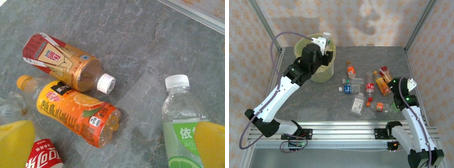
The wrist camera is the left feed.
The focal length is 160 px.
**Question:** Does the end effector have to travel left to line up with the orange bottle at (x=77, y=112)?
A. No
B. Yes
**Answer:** B. Yes

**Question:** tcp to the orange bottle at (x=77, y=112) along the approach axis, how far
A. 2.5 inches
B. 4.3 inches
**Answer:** B. 4.3 inches

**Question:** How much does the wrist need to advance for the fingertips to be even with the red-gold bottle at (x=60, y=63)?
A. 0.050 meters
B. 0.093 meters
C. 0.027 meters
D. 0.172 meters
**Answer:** D. 0.172 meters

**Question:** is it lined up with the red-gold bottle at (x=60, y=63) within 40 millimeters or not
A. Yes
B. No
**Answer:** B. No

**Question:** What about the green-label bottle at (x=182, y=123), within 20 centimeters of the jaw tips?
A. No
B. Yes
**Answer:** B. Yes

